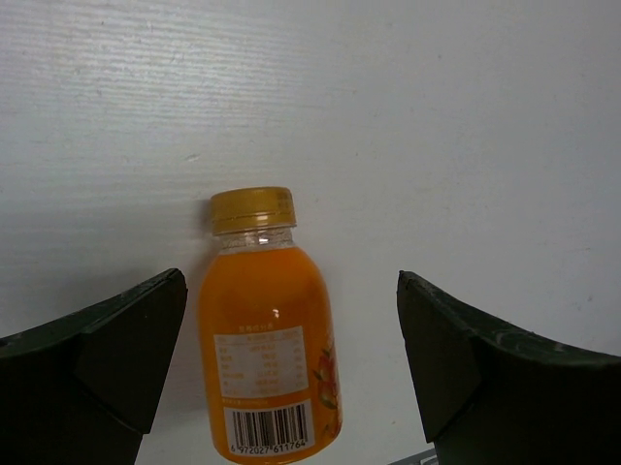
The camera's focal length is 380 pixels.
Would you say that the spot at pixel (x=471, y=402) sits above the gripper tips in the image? no
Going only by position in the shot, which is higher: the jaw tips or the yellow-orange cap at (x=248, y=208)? the yellow-orange cap at (x=248, y=208)
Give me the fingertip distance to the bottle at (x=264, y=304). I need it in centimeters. 1.6 centimeters
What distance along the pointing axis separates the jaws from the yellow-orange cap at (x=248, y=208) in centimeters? 3.3 centimeters
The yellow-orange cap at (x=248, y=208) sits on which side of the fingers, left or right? left
